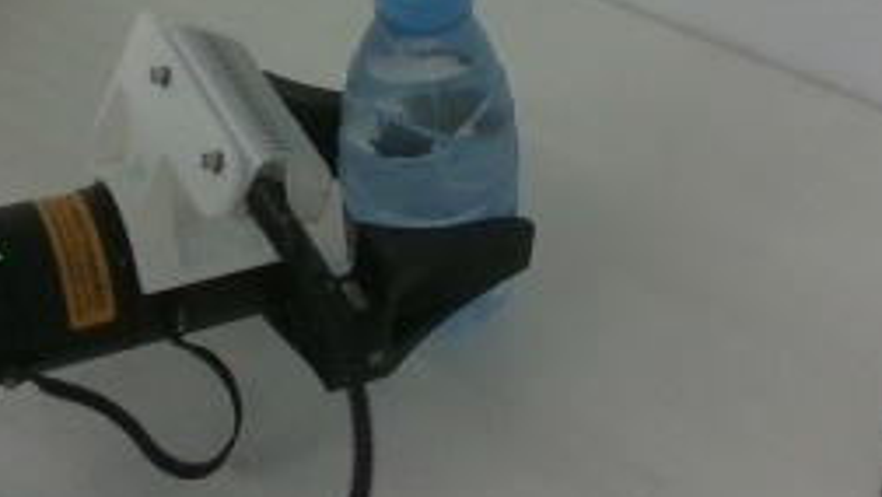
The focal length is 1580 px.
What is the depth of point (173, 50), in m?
0.479
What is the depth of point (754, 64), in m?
0.697
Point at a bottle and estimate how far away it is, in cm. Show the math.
Location: (432, 141)
Endpoints: (344, 82), (505, 82)
Size in pixels = 505 - 344 = 161 px
Actual size ≈ 5.3 cm
Depth = focal length * actual size / size in pixels = 1580 * 5.3 / 161 = 52.0 cm
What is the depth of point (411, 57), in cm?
50.2
